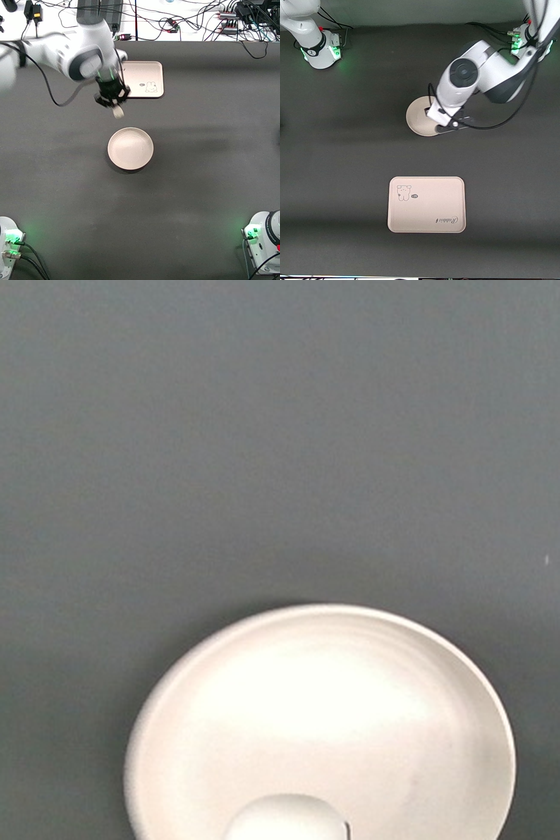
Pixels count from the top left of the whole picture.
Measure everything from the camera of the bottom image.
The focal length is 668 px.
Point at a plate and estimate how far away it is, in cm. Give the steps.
Location: (318, 734)
Edge pixels: (132, 733), (514, 771)
Size in the image = sqrt((514 - 132)^2 + (771 - 733)^2) = 384 px
Actual size ≈ 19.8 cm
Distance = focal length * actual size / size in the image = 668 * 19.8 / 384 = 34.4 cm
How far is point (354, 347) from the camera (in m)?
0.305
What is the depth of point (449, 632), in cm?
35.4
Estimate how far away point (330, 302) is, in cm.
29.8
